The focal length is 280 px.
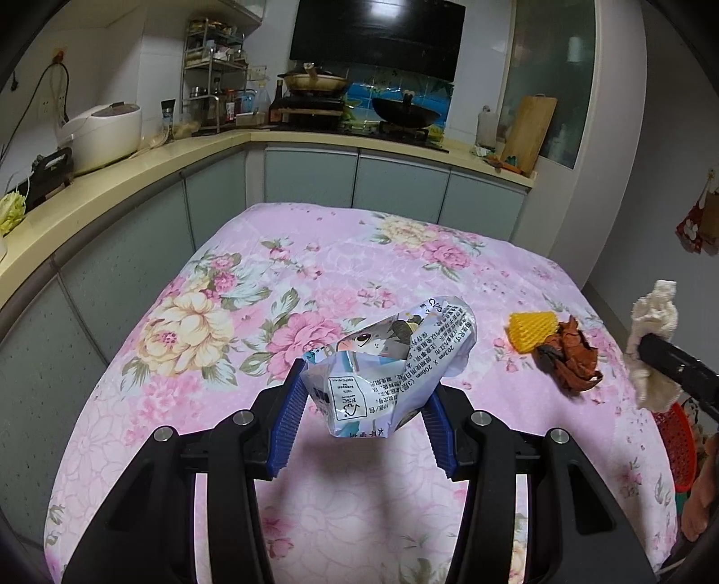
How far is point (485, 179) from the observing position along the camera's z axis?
96.9cm

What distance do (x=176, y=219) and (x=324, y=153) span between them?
60.1 centimetres

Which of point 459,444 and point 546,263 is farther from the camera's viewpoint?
point 546,263

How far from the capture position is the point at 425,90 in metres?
1.17

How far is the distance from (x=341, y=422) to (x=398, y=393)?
0.070 feet

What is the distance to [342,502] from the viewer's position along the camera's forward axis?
5.62 inches

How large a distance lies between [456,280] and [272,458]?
344 mm

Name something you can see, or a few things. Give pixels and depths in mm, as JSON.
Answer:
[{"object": "floral tablecloth", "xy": [180, 359], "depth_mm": 206}, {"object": "crumpled printed wrapper", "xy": [386, 359], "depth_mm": 93}]

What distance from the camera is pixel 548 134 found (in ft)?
2.64

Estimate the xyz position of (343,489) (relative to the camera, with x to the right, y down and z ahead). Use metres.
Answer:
(-0.010, 0.125, 0.150)

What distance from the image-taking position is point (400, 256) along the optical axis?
15.26 inches

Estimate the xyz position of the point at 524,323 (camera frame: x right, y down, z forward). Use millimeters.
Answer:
(187, 28, 273)

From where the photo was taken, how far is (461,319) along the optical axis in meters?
0.09

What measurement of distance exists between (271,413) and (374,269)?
286mm

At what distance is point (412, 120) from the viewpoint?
1.03 metres

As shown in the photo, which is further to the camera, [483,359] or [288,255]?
[288,255]

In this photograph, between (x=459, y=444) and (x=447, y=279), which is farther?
(x=447, y=279)

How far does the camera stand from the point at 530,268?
1.443 feet
